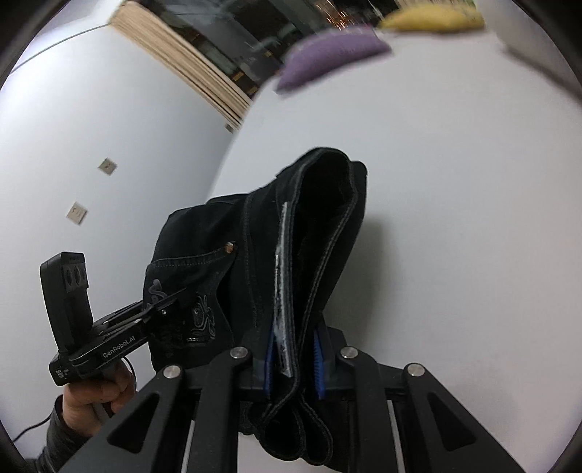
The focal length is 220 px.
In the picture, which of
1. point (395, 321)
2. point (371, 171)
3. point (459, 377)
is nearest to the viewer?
point (459, 377)

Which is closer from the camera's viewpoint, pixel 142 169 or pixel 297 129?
pixel 297 129

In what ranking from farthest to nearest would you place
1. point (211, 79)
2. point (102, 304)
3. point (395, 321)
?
point (211, 79) > point (102, 304) > point (395, 321)

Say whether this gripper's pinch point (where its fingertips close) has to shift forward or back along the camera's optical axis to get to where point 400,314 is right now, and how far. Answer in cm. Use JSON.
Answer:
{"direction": "forward", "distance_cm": 4.5}

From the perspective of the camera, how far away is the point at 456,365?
12.2 centimetres

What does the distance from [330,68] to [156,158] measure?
121.2cm

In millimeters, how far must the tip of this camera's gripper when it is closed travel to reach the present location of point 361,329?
92

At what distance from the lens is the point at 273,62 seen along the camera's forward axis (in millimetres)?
2019

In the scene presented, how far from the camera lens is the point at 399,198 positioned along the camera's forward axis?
0.749 ft

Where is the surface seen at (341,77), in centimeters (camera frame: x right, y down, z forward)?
(14.6, -51.1, 50.6)

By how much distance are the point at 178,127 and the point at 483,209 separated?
6.036ft

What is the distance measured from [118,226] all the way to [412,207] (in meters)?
1.305

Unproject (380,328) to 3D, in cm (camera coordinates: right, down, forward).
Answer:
(7.8, 6.8, 17.9)

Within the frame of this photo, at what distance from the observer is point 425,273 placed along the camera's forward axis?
175 millimetres

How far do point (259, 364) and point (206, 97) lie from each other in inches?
89.02

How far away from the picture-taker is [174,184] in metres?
1.297

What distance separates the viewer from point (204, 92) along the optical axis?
1577 millimetres

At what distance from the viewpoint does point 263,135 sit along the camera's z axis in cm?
57.7

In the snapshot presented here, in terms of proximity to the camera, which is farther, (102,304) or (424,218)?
(102,304)

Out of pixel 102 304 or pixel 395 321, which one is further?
pixel 102 304

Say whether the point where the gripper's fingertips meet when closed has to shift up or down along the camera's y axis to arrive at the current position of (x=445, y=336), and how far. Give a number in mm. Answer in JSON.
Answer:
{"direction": "down", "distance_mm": 32}

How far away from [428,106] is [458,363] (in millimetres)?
363

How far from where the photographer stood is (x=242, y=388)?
0.063 m

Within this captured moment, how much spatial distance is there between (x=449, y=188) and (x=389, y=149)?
0.114 metres

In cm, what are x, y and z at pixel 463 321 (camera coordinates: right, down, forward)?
(13.8, 5.6, 13.5)

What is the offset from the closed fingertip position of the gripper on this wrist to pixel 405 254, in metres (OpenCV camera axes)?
(0.107, -0.033, 0.067)

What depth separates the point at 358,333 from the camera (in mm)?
189
